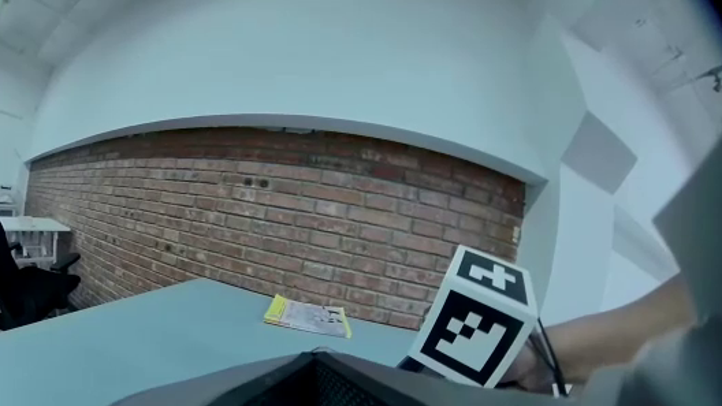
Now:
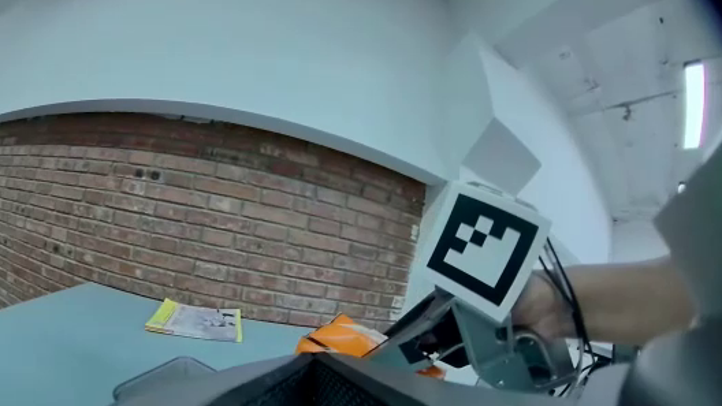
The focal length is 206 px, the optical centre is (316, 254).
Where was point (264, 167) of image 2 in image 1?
[367, 172]
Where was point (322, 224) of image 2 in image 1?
[424, 227]
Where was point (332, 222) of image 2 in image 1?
[435, 224]
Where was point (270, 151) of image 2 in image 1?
[371, 156]
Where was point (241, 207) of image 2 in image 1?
[346, 210]
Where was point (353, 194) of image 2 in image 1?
[455, 196]
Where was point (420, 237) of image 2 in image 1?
[521, 240]
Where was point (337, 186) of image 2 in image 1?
[438, 188]
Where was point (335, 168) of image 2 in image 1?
[436, 170]
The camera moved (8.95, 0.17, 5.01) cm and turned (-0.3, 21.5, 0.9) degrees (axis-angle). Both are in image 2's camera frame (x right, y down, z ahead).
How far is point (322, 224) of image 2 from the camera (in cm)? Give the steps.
In image 1: (424, 227)
Lens distortion: too large to triangulate
Depth by eye ~ 75.0 cm
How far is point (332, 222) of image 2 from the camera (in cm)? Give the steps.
In image 1: (435, 224)
Lens distortion: too large to triangulate
Depth by eye ~ 75.8 cm
